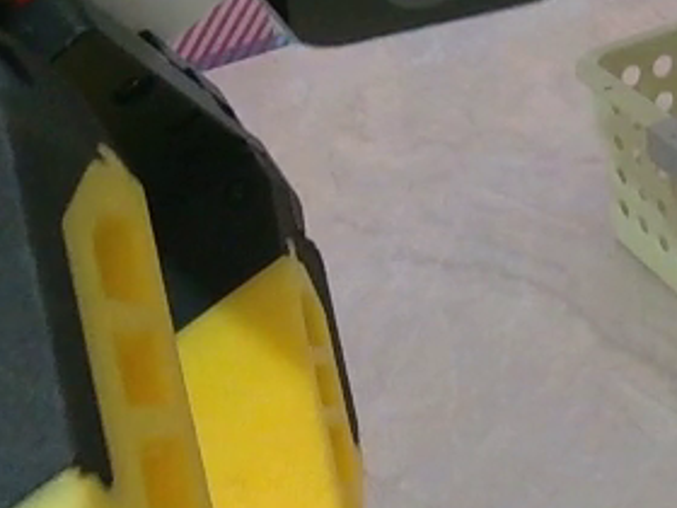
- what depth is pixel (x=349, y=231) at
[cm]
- 44.9 cm
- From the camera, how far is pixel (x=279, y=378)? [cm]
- 15.5 cm
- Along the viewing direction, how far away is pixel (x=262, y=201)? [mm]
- 161 mm
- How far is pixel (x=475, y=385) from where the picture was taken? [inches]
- 13.6 in
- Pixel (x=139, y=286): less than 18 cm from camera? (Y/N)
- Y
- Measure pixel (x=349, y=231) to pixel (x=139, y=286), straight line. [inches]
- 13.7 in
